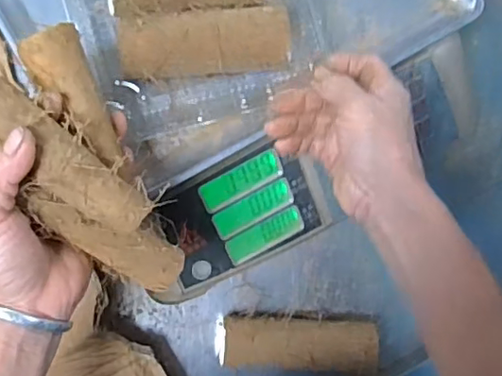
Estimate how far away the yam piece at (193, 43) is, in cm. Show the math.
Endpoints: (117, 52), (291, 36)
Physical size ~ 12.8 cm
Apparent size = sqrt((291 - 117)**2 + (52 - 36)**2) = 175 px
Focal length ~ 580 px
Depth = focal length * physical size / apparent size = 580 * 12.8 / 175 = 42.4 cm
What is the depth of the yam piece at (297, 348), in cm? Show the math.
Endpoints: (215, 340), (379, 347)
Physical size ~ 14.8 cm
Apparent size = sqrt((379 - 215)**2 + (347 - 340)**2) = 164 px
Depth = focal length * physical size / apparent size = 580 * 14.8 / 164 = 52.3 cm
